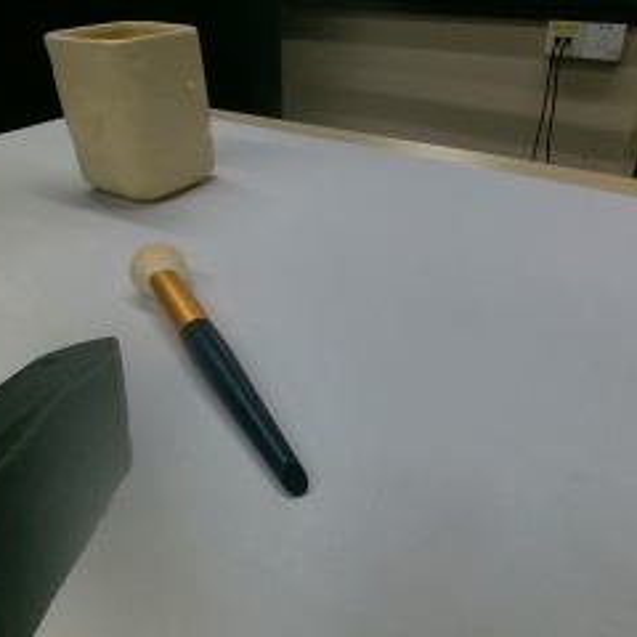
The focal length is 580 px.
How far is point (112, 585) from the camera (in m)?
0.168
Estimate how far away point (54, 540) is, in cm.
7.0
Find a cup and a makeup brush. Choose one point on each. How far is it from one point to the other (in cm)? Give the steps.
Cup: at (126, 65), depth ≈ 36.1 cm
Makeup brush: at (157, 269), depth ≈ 28.6 cm
Gap across the image ≈ 14.2 cm
Depth gap = 36.1 - 28.6 = 7.5 cm
Total distance = √(gap across the image² + depth gap²) = √(14.2² + 7.5²) = 16.1 cm
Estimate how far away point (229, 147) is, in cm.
52.4
